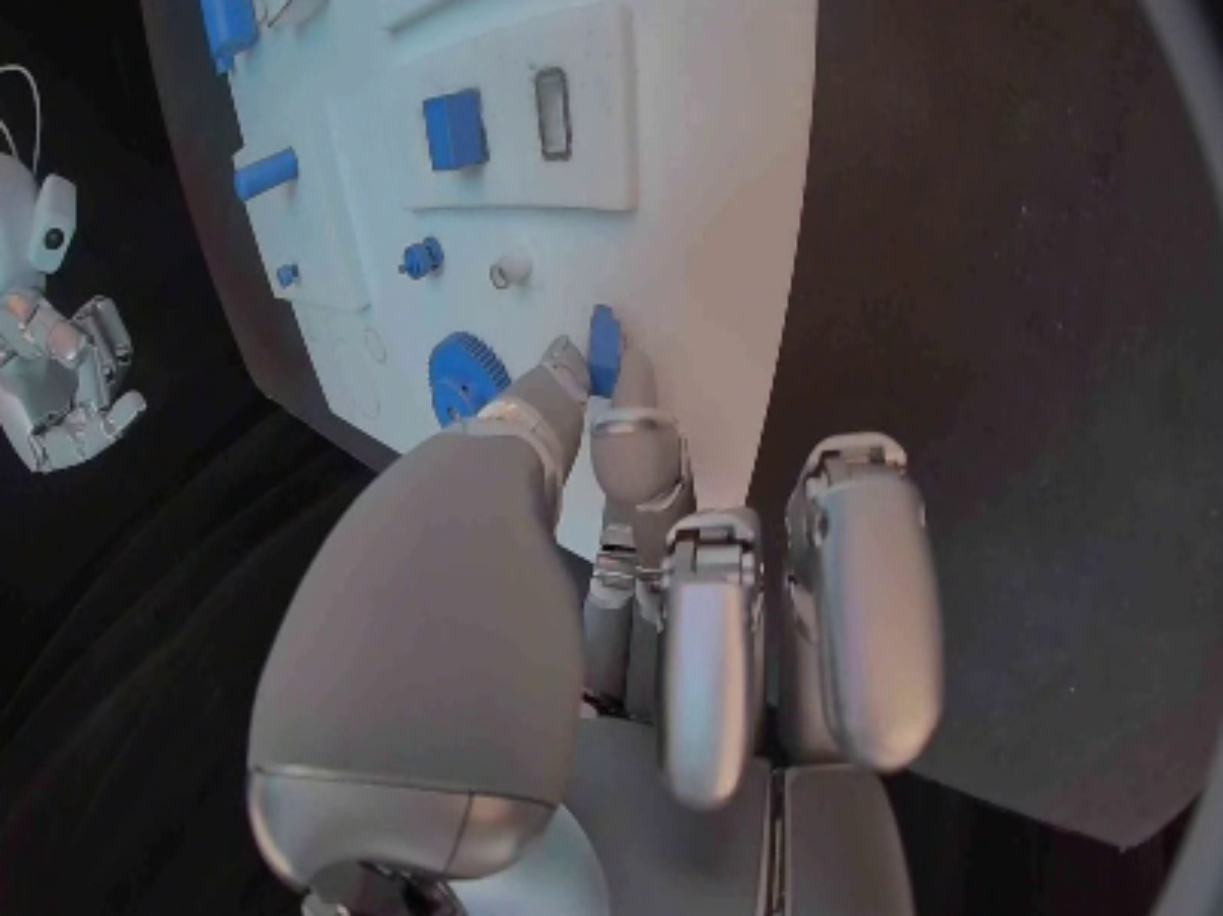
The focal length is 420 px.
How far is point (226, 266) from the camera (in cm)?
35.7
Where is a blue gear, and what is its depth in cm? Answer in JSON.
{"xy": [466, 372], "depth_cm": 20.3}
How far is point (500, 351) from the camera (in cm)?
20.0
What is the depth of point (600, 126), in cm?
11.2
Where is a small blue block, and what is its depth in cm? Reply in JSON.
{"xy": [454, 123], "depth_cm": 12.0}
